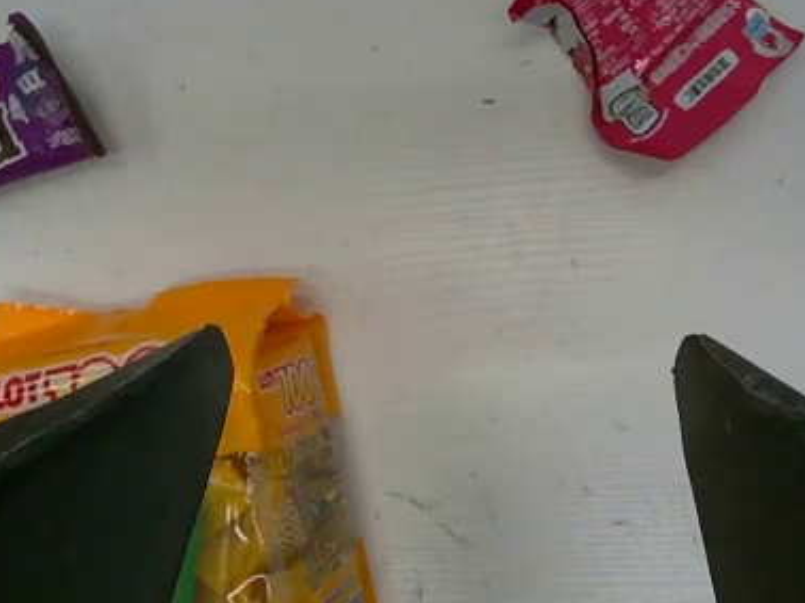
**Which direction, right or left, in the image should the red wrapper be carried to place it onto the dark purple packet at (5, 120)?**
Left.

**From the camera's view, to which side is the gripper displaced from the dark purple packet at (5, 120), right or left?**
Right.

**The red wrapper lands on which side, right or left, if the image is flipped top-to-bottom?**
Right.

